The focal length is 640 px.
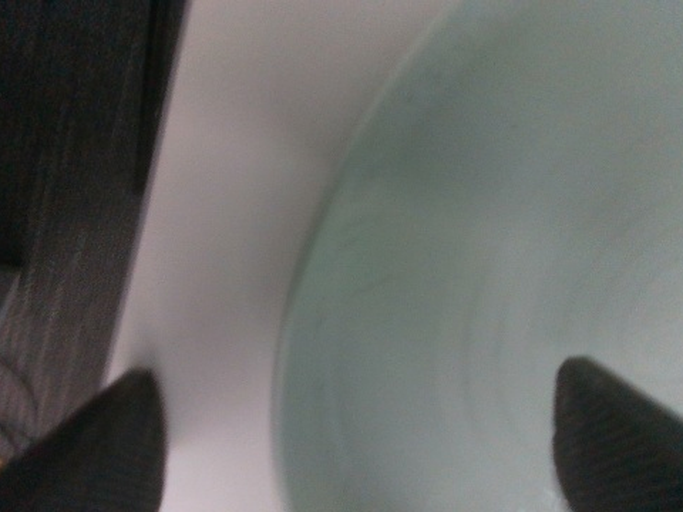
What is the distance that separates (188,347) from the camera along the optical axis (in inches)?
5.03

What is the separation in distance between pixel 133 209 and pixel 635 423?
3.68 inches

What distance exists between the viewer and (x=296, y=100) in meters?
0.12

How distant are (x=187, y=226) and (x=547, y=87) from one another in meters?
0.07

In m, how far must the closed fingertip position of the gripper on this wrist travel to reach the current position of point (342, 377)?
0.02

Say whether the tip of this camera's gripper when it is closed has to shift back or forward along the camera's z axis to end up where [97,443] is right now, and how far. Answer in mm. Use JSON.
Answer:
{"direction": "back", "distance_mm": 25}

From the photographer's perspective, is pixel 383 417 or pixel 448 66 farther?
pixel 383 417

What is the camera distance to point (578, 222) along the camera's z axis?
0.448 ft

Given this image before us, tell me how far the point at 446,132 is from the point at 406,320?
0.04 meters

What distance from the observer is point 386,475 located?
14.6 centimetres

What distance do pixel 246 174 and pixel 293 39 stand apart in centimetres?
2.5

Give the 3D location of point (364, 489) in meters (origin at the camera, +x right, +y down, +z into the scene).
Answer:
(0.005, 0.053, 0.146)

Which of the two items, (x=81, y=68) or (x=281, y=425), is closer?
(x=81, y=68)

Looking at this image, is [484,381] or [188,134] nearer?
[188,134]

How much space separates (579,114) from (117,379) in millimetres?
105

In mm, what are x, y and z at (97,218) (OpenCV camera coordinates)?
(-46, -7, 123)

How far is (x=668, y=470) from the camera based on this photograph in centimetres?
8.2

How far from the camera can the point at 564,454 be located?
0.375ft

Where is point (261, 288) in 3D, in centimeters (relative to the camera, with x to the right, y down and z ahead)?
(-1.6, 0.6, 12.6)

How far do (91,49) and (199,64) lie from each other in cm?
2.1

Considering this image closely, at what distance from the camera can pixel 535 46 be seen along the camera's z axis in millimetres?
123

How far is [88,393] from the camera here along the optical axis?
13.2 cm

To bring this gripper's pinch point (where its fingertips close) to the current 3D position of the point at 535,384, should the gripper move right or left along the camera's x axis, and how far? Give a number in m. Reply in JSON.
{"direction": "right", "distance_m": 0.040}

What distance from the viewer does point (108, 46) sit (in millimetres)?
115

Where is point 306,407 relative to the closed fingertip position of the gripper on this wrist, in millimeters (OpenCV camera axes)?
(-12, 3, 17)
